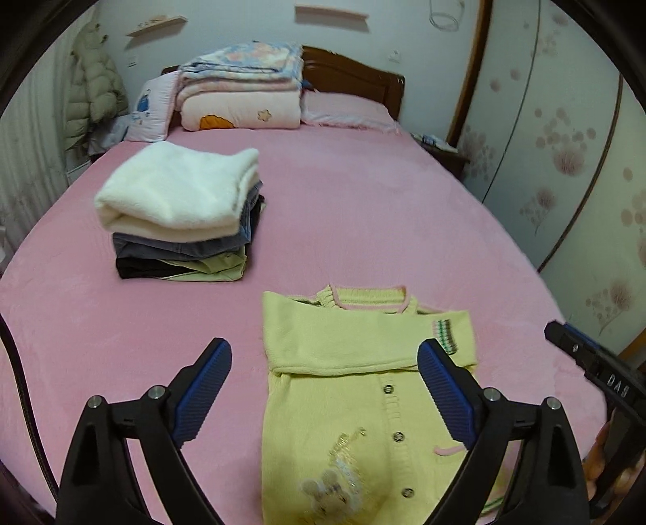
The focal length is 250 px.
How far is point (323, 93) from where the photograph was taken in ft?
4.352

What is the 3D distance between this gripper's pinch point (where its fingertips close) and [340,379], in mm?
192

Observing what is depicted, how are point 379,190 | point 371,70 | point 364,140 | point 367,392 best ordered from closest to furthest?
point 367,392 < point 379,190 < point 364,140 < point 371,70

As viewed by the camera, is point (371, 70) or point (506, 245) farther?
point (371, 70)

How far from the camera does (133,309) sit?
32.1cm

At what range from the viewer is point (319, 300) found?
38.4 cm

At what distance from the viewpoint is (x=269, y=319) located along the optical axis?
33.5cm

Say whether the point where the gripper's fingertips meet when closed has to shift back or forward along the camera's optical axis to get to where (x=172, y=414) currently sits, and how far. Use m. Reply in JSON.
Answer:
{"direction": "back", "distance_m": 0.073}

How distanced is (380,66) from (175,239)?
184.6 cm

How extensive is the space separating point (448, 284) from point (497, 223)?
0.495 m

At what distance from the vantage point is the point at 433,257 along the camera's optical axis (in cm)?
51.4

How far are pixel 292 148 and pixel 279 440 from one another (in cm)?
95.2

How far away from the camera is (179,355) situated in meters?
0.288

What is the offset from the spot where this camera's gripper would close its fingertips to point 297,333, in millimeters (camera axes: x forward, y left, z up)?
(199, 33, -46)

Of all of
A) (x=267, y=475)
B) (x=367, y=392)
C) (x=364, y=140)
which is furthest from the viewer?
(x=364, y=140)

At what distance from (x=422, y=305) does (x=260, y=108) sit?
1124 millimetres

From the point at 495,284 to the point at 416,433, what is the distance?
0.408 meters

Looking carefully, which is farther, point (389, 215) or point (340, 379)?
point (389, 215)

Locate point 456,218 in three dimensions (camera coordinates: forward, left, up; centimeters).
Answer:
(67.3, -41.4, 17.0)

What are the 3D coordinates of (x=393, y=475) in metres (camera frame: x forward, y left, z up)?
(0.200, -0.080, -0.224)

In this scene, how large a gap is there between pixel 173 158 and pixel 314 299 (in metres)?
0.396

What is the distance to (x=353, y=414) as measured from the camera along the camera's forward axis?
261 mm

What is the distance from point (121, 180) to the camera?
0.924 feet

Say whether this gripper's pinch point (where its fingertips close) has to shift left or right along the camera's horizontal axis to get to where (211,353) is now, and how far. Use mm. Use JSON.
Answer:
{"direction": "left", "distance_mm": 45}

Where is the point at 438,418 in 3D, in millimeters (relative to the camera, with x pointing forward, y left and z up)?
(259, -151, -188)

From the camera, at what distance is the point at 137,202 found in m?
0.284

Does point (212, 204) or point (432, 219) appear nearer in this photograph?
point (212, 204)
